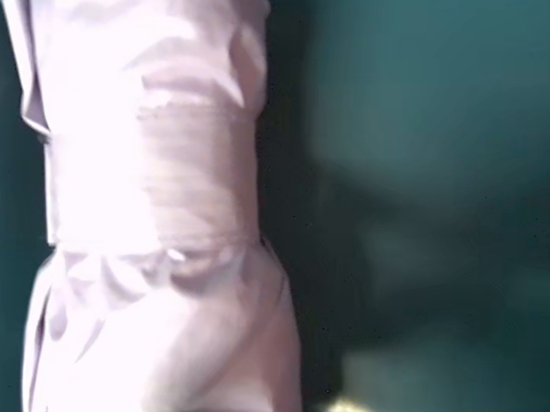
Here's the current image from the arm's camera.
Please compute the straight-line distance between the surface at 67,324 and the surface at 389,10.
[A] 20.8 cm [B] 61.4 cm [C] 35.8 cm [D] 12.1 cm
D
What is the Euclidean distance between the surface at 527,39 and the surface at 545,354?
[A] 7.9 cm [B] 1.7 cm [C] 3.6 cm
A
Would you say the surface at 527,39 lies more than 7 cm from where the camera is?
[A] No [B] Yes
B
What is the depth value of the surface at 498,291?
[A] 24.7 cm [B] 16.2 cm [C] 6.9 cm [D] 10.6 cm
B
